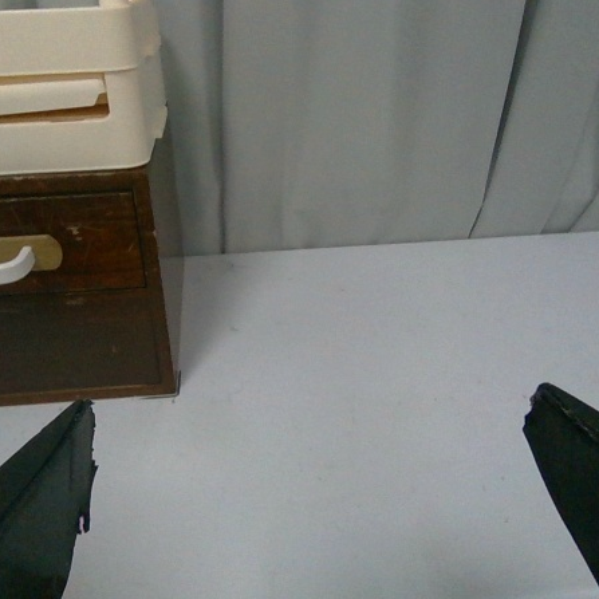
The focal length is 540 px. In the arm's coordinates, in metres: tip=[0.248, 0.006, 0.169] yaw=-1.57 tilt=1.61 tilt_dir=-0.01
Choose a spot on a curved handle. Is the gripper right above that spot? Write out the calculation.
Curved handle: pixel (11, 271)
Where the gripper would land: below the image
Error right in the image ≈ -0.174 m
Error up in the image ≈ 0.254 m
Image right, in the arm's axes = (cos(yaw), sin(yaw)) = (cos(-1.57), sin(-1.57)) = (0.001, -1.000)
Image up, in the arm's axes = (-sin(yaw), cos(yaw)) = (1.000, 0.001)
Move = error right × image right + error up × image up = -0.174 × (0.001, -1.000) + 0.254 × (1.000, 0.001) = (0.254, 0.174) m
New position = tip + move = (0.248, 0.006) + (0.254, 0.174) = (0.502, 0.180) m
Distance to move = √(0.254² + 0.174²) = 0.308 m
Lined up (within 0.02 m)? 0.308 ≥ 0.02, so no
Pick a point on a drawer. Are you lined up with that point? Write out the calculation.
Drawer: pixel (94, 227)
Where the gripper would land: below the image
Error right in the image ≈ -0.121 m
Error up in the image ≈ 0.286 m
Image right, in the arm's axes = (cos(yaw), sin(yaw)) = (cos(-1.57), sin(-1.57)) = (0.001, -1.000)
Image up, in the arm's axes = (-sin(yaw), cos(yaw)) = (1.000, 0.001)
Move = error right × image right + error up × image up = -0.121 × (0.001, -1.000) + 0.286 × (1.000, 0.001) = (0.286, 0.121) m
New position = tip + move = (0.248, 0.006) + (0.286, 0.121) = (0.534, 0.127) m
Distance to move = √(0.286² + 0.121²) = 0.311 m
Lined up (within 0.02 m)? 0.311 ≥ 0.02, so no
